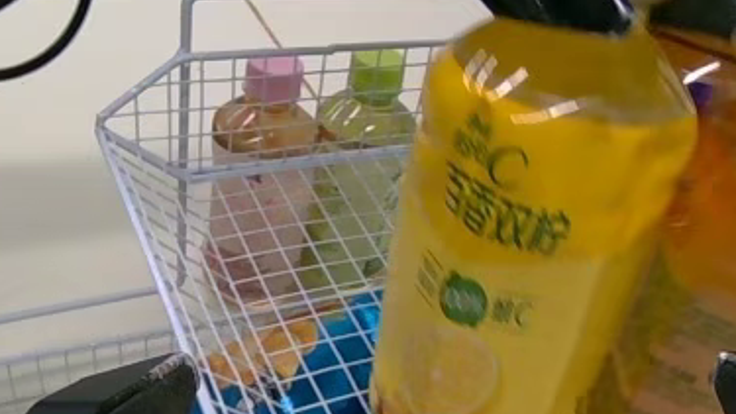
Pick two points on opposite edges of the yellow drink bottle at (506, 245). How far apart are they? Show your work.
Physical size: about 6.0 cm
Opposite edges: (397, 221), (639, 276)
Apparent size = sqrt((639 - 397)^2 + (276 - 221)^2) = 248 px
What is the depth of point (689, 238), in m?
0.185
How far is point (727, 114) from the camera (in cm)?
18.7
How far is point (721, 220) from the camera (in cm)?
17.8
